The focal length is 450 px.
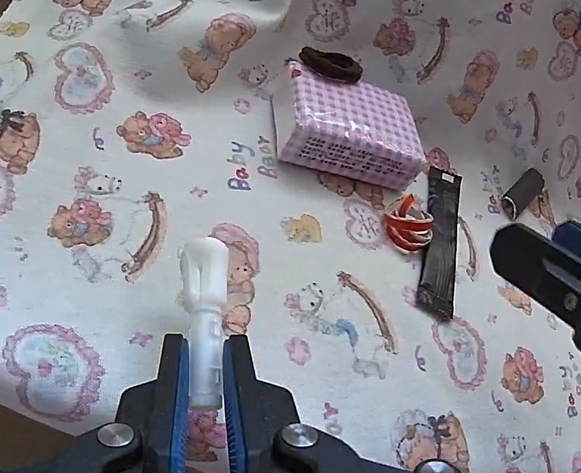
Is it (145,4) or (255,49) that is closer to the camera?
(145,4)

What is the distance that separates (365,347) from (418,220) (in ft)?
0.228

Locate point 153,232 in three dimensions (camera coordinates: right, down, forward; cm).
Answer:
(-5.2, -0.2, 16.6)

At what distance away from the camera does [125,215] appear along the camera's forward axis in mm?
166

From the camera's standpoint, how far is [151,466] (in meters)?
0.071

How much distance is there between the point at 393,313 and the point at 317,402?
0.185 feet

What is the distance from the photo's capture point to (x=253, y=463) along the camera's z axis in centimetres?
7.6

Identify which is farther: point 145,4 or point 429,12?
point 429,12

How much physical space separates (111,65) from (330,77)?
109 millimetres

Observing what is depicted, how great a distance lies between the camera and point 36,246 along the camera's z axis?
0.469 ft

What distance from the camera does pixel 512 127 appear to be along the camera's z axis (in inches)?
10.87

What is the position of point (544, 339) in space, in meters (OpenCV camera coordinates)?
(0.145, 0.056, 0.220)

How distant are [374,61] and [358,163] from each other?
78 millimetres

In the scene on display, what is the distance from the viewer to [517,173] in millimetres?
291

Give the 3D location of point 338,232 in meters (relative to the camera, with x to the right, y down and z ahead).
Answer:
(0.022, -0.002, 0.204)

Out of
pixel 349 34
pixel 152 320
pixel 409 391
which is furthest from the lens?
pixel 349 34

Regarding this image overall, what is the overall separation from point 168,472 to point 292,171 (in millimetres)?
165

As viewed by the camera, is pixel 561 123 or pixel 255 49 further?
pixel 561 123

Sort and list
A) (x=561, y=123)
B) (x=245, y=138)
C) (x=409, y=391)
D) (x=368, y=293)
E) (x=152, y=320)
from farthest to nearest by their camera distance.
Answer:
1. (x=561, y=123)
2. (x=245, y=138)
3. (x=368, y=293)
4. (x=409, y=391)
5. (x=152, y=320)

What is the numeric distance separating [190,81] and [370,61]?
109mm

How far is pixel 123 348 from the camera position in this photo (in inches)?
5.34

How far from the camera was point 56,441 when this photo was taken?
1.458 ft

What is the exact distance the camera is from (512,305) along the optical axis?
8.83 inches
